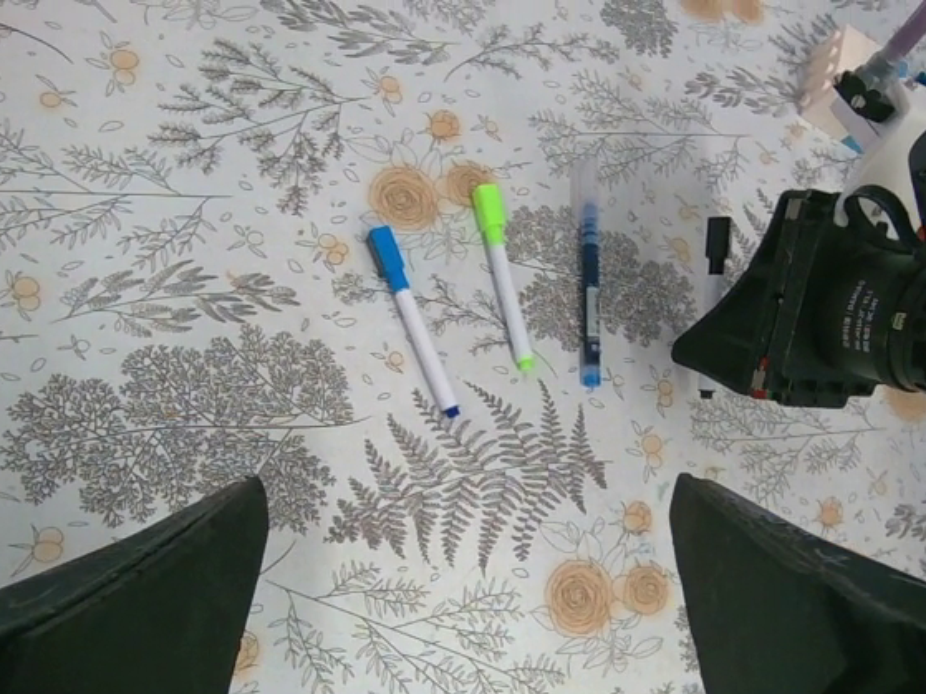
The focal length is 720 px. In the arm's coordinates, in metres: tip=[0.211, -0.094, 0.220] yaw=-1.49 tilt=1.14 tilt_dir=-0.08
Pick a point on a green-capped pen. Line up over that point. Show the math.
Green-capped pen: at (487, 202)
Going straight down, the gripper lands at: (331, 543)
Gap right in the image ≈ 0.074 m
Gap up in the image ≈ 0.188 m
Image right, in the arm's axes = (cos(yaw), sin(yaw)) = (cos(-1.49), sin(-1.49)) = (0.081, -0.997)
Image up, in the arm's axes = (-sin(yaw), cos(yaw)) = (0.997, 0.081)
Move = gap right × image right + gap up × image up = 0.074 × (0.081, -0.997) + 0.188 × (0.997, 0.081) = (0.193, -0.059) m
Goal = tip + move = (0.211, -0.094) + (0.193, -0.059) = (0.404, -0.153) m
Length of the move = √(0.193² + (-0.059)²) = 0.202 m
Lined up already (within 0.02 m)? 0.202 ≥ 0.02, so no
